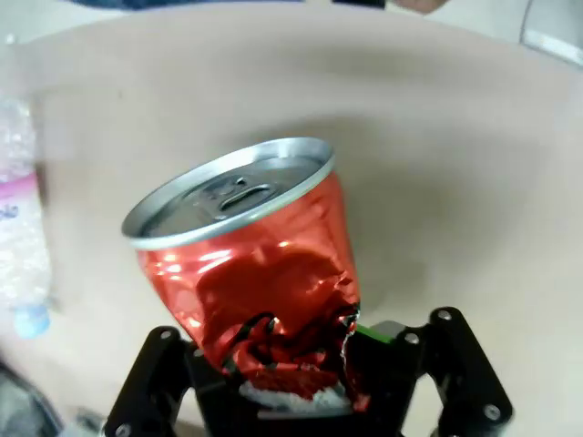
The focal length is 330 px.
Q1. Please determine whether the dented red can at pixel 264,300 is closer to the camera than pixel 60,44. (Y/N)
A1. Y

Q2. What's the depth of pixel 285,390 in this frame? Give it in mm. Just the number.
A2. 91

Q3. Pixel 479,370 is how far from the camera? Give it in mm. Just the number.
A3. 82

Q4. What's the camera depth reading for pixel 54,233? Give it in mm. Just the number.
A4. 198

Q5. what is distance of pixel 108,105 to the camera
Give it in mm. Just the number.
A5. 161

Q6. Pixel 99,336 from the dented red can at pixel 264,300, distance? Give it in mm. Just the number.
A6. 202

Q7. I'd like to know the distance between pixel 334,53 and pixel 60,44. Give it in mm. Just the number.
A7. 176

